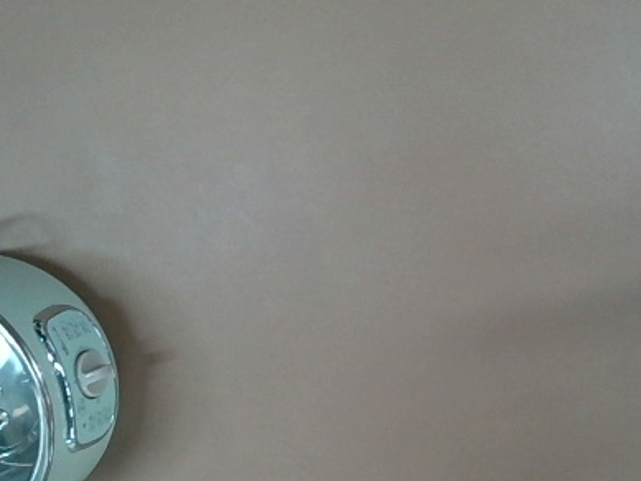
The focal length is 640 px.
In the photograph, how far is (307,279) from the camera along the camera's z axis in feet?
2.00

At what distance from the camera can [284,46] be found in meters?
0.60

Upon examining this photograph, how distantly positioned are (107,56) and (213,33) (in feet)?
0.33

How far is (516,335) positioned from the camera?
586mm

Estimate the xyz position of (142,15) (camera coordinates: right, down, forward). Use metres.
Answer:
(-0.161, -0.205, 0.616)

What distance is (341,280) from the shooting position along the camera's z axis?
604 millimetres

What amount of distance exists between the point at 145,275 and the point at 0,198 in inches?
6.15

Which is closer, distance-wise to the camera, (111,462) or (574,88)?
(574,88)

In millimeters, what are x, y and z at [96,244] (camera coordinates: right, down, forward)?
(-212, 5, 631)

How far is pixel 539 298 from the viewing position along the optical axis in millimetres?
582

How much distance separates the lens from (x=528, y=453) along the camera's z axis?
1.933ft

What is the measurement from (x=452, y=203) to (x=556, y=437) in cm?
24.7

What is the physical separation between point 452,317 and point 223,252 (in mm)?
225

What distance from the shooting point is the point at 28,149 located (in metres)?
0.64

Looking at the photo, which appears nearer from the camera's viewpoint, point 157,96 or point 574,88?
point 574,88

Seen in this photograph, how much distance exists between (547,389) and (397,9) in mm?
380

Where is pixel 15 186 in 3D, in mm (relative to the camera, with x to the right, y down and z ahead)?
(-287, -50, 638)

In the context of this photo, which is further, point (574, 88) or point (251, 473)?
point (251, 473)

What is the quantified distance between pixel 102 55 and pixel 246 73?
5.29 inches

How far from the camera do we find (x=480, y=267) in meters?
0.59

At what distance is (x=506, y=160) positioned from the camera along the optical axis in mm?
581
